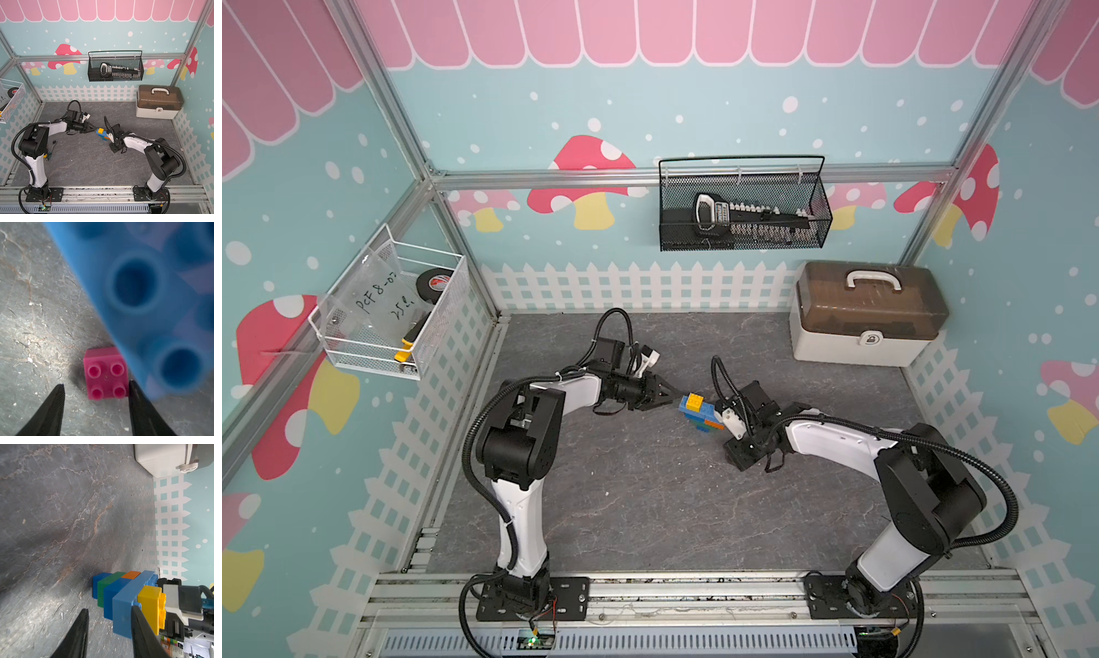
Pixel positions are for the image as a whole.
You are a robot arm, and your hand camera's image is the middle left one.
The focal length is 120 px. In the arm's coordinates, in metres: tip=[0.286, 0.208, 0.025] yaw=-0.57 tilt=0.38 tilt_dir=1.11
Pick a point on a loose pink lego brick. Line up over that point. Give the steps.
Loose pink lego brick: at (105, 372)
Going straight down, the gripper lands at: (94, 394)
Gap right in the picture: about 0.008 m
Gap up in the picture: about 0.018 m
Picture right, in the arm's axes = (cos(yaw), sin(yaw)) = (cos(-0.57), sin(-0.57)) = (0.842, -0.540)
Picture up, in the arm's axes = (-sin(yaw), cos(yaw)) = (0.540, 0.842)
Move = gap right * picture right + gap up * picture up = 0.008 * (0.842, -0.540) + 0.018 * (0.540, 0.842) = (0.016, 0.011) m
Goal = tip + move = (0.286, 0.208) + (0.016, 0.011) = (0.302, 0.219) m
Length of the move = sqrt(0.016^2 + 0.011^2) = 0.019 m
Lined up to begin with (within 0.02 m)? 0.019 < 0.02, so yes
